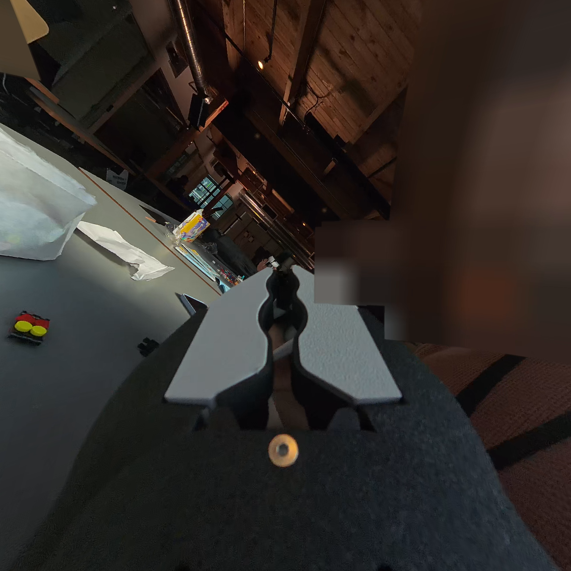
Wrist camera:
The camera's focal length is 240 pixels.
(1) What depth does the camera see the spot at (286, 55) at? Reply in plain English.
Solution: Measured from the camera, the spot at (286, 55) is 3.580m away.
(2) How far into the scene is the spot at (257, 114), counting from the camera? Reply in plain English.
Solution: Looking through the camera, the spot at (257, 114) is about 4.892m away.
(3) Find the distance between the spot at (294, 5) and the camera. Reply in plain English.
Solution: Along the camera's viewing axis, the spot at (294, 5) is 2.897m out.
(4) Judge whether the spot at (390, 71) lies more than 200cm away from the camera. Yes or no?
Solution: Yes
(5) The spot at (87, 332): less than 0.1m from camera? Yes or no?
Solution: No
